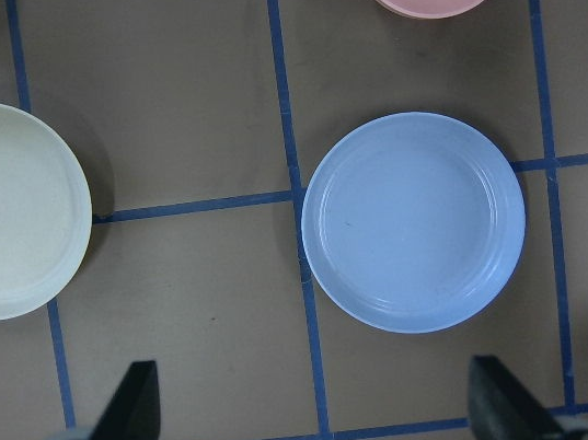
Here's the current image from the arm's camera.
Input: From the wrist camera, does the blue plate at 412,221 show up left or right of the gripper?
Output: Right
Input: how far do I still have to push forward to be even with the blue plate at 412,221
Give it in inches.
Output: 12.5 in
